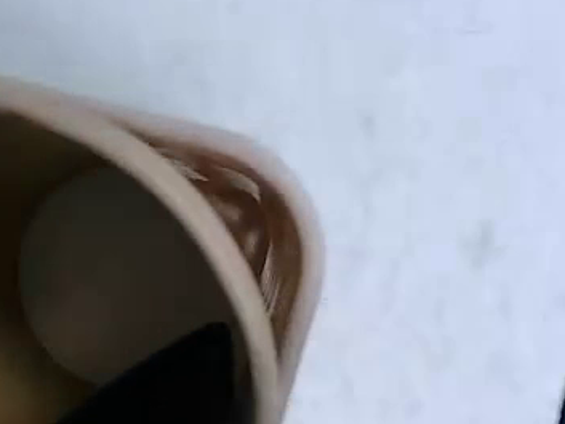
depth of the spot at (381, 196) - 25.3 cm
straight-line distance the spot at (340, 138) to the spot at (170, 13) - 7.4 cm
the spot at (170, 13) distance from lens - 25.6 cm
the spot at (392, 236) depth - 25.2 cm
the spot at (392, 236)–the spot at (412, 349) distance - 4.0 cm
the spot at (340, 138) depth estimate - 25.4 cm
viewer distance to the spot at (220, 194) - 25.5 cm
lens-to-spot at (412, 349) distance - 25.1 cm
